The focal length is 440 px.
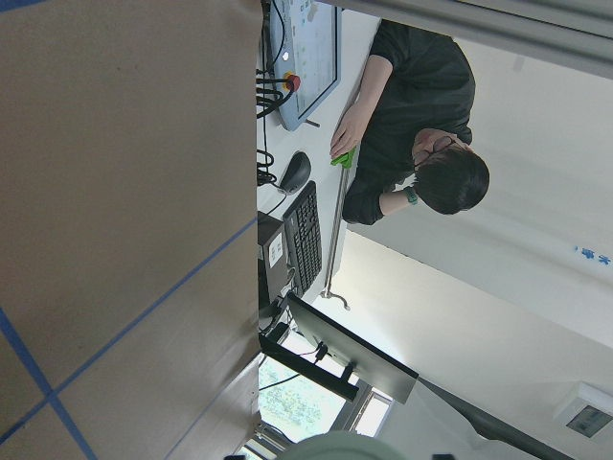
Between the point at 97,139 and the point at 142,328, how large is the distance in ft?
0.945

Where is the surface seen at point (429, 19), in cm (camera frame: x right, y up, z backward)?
(11.8, 20.4, -42.6)

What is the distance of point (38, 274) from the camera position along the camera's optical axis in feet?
1.402

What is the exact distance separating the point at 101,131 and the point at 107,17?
0.101m

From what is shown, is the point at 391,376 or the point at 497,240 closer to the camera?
the point at 391,376

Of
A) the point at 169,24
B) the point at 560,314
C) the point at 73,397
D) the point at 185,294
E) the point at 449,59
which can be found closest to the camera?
the point at 169,24

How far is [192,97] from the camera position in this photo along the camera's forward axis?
1.675 ft

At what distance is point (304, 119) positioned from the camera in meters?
0.931

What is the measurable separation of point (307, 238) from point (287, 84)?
0.560 m

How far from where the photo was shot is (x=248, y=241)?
30.55 inches

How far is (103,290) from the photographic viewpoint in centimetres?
51.4

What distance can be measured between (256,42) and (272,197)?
47.2cm

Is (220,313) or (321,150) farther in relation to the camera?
(321,150)

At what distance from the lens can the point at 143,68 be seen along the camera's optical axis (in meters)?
0.436

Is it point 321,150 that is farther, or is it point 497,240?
point 497,240

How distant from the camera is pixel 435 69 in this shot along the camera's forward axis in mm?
1237

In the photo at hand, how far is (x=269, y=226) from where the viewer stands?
3.171 feet

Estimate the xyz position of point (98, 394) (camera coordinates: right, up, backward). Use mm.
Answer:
(-273, -213, -582)

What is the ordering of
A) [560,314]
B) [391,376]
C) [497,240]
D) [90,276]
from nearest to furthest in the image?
1. [90,276]
2. [391,376]
3. [560,314]
4. [497,240]

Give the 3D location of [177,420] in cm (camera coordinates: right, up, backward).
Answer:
(-23.6, -34.5, -81.4)

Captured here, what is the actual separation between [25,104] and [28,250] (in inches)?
5.29

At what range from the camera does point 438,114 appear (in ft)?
4.305

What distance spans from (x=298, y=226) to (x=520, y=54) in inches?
32.34
